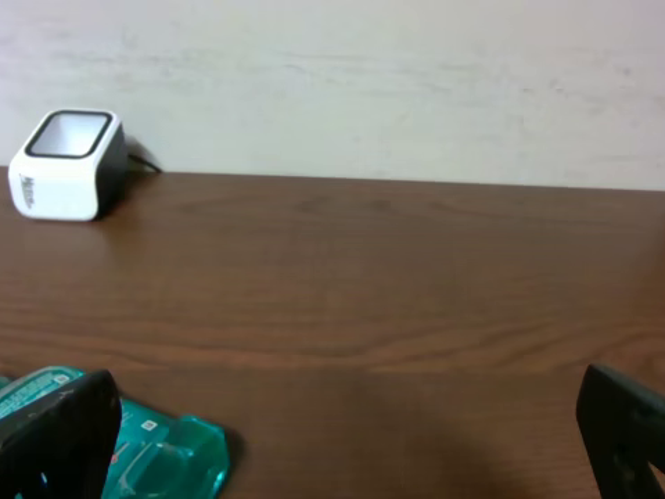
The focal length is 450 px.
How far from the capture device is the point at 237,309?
367 millimetres

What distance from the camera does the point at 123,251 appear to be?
43.3 centimetres

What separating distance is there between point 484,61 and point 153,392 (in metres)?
0.50

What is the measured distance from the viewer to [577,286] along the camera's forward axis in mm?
412

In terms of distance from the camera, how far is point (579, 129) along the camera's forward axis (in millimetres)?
578

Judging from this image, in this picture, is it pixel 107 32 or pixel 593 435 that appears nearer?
pixel 593 435

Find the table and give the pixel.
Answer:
(430,290)

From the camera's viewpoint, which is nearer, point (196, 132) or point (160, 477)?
point (160, 477)

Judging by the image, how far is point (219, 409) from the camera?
0.929 ft

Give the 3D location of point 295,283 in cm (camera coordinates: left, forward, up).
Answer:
(3.2, 40.0, -3.0)

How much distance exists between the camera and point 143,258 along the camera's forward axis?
0.42 m

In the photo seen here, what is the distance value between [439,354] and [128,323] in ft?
0.78

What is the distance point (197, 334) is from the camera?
339 mm

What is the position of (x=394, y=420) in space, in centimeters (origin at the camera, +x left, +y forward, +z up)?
(-3.9, 28.0, -10.7)

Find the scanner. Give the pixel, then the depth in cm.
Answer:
[67, 165], 45.7 cm

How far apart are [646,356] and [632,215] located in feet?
0.93

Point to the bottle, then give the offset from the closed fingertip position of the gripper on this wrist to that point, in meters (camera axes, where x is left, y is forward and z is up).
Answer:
[143,430], offset (0.099, 0.138, -0.059)

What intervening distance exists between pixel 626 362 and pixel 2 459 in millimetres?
382

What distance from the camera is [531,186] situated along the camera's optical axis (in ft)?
2.02
